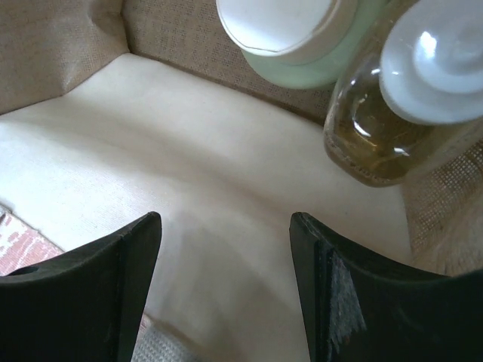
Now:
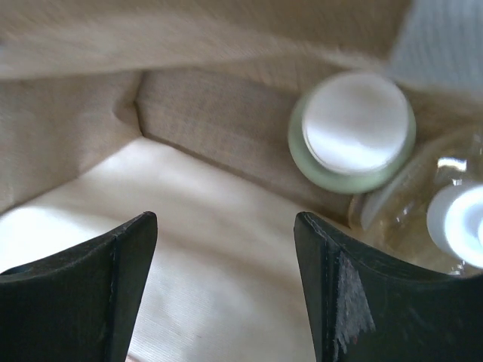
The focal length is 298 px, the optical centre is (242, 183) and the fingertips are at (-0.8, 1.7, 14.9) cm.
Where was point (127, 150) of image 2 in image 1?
[113, 67]
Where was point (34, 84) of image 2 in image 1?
out of view
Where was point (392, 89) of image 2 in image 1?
out of view
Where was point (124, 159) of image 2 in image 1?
[110, 76]
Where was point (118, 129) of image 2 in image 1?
[99, 39]
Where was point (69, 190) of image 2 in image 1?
[51, 107]
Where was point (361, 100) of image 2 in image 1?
out of view
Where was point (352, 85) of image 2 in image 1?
out of view
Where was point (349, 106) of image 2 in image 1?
out of view
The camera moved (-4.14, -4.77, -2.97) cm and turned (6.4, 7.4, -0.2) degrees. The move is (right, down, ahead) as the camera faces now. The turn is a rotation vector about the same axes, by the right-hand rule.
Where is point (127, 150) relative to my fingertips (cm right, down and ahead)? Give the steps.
Same point in image 1: (113, 67)
Lens distortion: small
Corrected for the turn = (113, 67) rotated by (-6.4, -7.4, 0.2) degrees = (71, 97)
Shift in x = 71 - 127 = -56 px
Pixels from centre = 71 - 242 = -171 px
Depth = (focal length × move right - pixels from centre × move ahead) / shift = (298 × (-4.14) - (-171) × (-2.97)) / (-56) = (-1233.72 - 507.87) / (-56) = -1741.59 / (-56) = 31.1 cm
Right of the camera = (x - centre x) × depth / focal length = (127 - 242) × 31.1 / 298 = -12.0 cm
Down from the camera = (y - centre y) × depth / focal length = (150 - 183) × 31.1 / 298 = -3.4 cm
Offset = (right, down, depth) - fingertips = (-12.0, -3.4, 31.1) - (-0.8, 1.7, 14.9) = (-11.2, -5.1, 16.2) cm
Between the fingers? no
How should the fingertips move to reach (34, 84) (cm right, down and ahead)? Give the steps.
Same point in image 1: out of view, so can't triangulate
Depth by eye ≈ 21.5 cm
Right of the camera ≈ -15.2 cm
Down from the camera ≈ -7.3 cm
Offset = (right, down, depth) - fingertips = (-15.2, -7.3, 21.5) - (-0.8, 1.7, 14.9) = (-14.4, -9.0, 6.6) cm
Between the fingers? no
